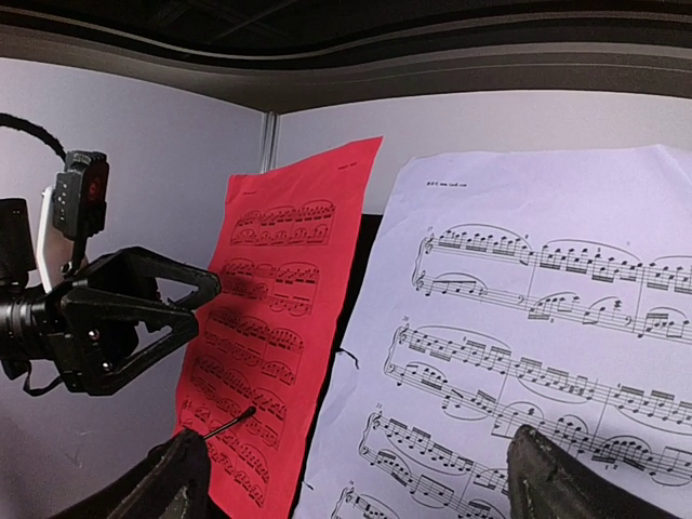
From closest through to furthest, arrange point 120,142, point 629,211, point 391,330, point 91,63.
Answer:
point 629,211
point 391,330
point 120,142
point 91,63

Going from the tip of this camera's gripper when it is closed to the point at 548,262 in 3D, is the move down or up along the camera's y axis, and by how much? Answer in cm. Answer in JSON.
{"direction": "up", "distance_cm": 5.2}

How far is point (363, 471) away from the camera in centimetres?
16.6

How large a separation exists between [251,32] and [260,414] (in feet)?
10.62

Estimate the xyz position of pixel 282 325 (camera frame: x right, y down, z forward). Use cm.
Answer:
(-4.8, 4.8, 24.9)

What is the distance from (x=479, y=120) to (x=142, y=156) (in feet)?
2.08

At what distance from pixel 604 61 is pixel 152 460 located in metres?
2.59

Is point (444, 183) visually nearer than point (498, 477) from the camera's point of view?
No

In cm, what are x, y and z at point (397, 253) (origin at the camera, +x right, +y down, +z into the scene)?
(2.4, -0.2, 19.4)

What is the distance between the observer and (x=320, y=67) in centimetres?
272.7

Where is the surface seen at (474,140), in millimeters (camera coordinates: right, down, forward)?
(208, -199, 580)

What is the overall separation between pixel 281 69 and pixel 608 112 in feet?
9.67

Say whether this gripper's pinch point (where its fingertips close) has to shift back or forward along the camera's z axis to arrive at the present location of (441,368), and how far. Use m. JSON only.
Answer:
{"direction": "forward", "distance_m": 0.064}

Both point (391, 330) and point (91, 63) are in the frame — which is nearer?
point (391, 330)

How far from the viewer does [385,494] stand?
15.3cm

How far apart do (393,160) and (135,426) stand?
789mm

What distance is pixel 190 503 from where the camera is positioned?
0.08 m

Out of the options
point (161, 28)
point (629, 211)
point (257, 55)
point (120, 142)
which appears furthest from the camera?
point (257, 55)

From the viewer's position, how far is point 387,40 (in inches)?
89.47

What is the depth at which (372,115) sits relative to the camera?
703mm

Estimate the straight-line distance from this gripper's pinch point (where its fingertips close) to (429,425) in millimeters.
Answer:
72

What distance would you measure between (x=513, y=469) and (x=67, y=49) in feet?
10.33

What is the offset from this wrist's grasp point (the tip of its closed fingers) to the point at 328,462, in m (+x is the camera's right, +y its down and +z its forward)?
(-0.015, 0.060, 0.090)

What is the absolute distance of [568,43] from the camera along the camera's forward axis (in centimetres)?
177.1

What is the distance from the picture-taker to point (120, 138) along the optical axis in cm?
58.2

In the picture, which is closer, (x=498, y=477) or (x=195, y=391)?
(x=498, y=477)

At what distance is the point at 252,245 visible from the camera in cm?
31.9
